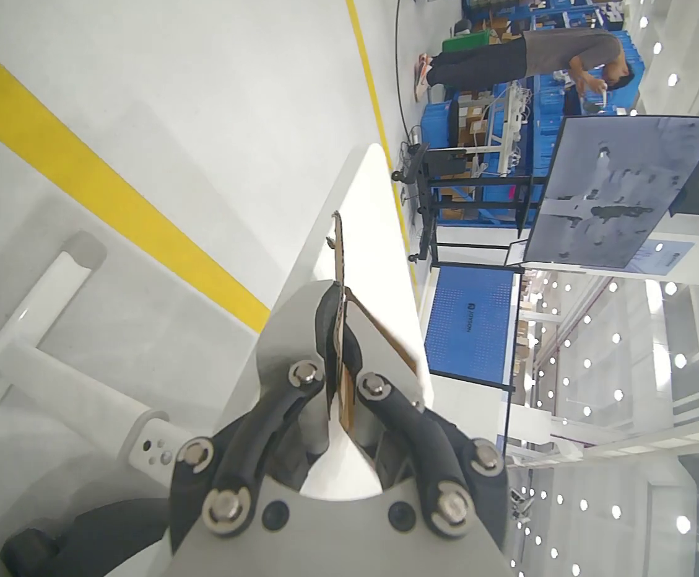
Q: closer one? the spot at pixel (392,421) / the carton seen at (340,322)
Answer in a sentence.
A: It's the spot at pixel (392,421).
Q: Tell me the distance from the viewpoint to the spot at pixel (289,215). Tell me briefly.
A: Somewhere near 115.8 centimeters.
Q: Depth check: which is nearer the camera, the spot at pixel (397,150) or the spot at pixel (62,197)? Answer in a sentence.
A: Pretty sure it's the spot at pixel (62,197).
